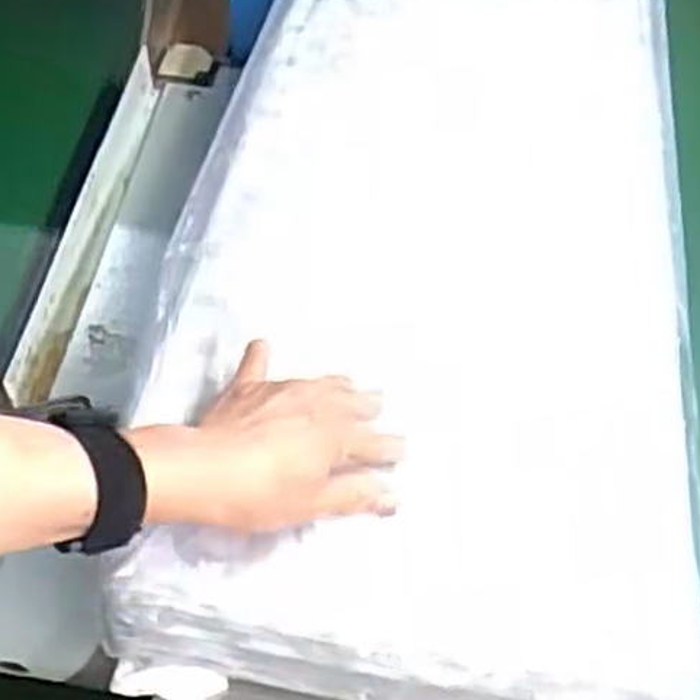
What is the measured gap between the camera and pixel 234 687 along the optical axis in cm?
52.2

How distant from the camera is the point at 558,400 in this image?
24.43 inches

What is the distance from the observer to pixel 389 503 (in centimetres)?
52.9

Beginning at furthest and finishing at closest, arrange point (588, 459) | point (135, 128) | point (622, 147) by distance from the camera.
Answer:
point (135, 128)
point (622, 147)
point (588, 459)

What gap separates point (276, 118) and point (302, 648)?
413 mm

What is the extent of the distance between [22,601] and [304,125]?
387 millimetres

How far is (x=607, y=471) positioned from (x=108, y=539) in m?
0.294

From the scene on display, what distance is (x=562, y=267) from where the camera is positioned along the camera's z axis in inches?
27.56

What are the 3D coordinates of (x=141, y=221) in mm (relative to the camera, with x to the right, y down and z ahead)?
(-172, -104, 881)

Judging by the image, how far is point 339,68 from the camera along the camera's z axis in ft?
2.680

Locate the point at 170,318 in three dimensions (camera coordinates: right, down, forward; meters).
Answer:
(-0.105, -0.017, 0.617)

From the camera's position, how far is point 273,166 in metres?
0.743

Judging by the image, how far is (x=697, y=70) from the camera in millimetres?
1276

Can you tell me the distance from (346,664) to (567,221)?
0.383 meters

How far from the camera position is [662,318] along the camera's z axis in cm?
64.6

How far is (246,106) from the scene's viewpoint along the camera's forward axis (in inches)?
29.34

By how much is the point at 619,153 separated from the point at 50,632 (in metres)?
0.514

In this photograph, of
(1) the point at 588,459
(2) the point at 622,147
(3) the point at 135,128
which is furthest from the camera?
(3) the point at 135,128

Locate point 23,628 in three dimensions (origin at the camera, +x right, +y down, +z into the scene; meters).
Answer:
(-0.198, 0.169, 0.622)

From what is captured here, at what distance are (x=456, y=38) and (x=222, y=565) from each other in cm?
55.9

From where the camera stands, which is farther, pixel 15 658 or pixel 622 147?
pixel 622 147
